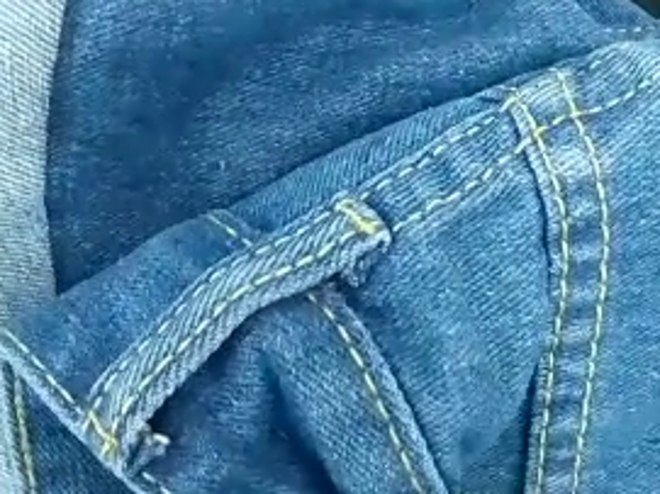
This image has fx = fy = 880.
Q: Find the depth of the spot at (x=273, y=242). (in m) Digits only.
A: 0.126
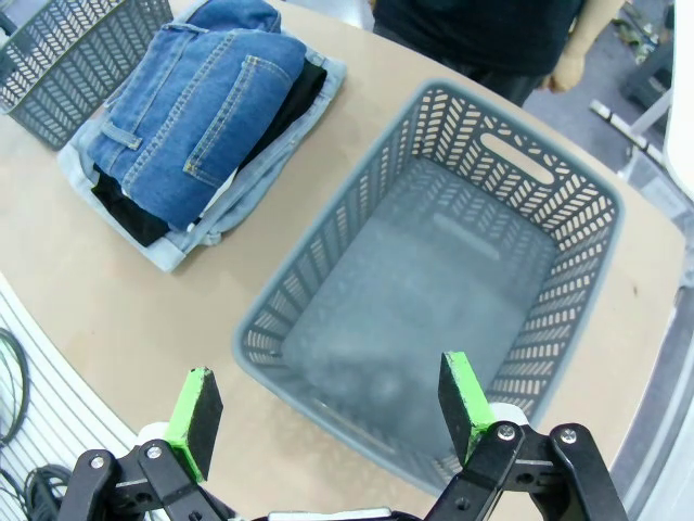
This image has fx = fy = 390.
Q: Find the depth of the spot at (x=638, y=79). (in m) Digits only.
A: 1.473
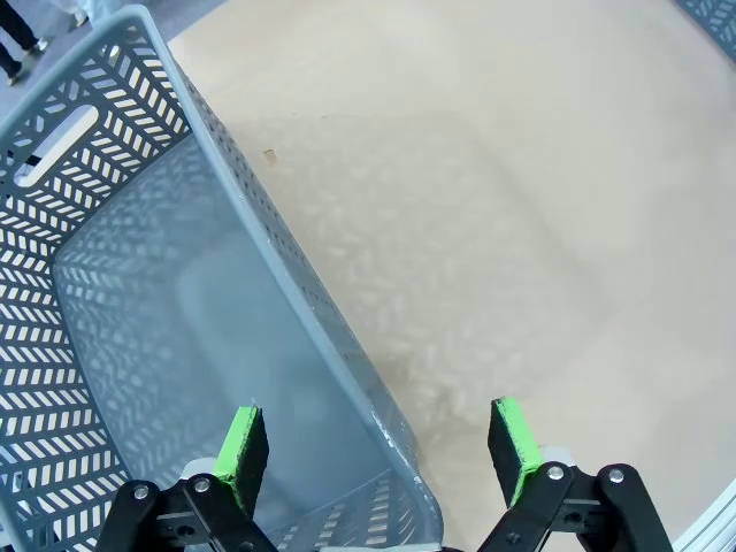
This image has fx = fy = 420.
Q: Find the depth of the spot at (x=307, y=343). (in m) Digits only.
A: 0.251
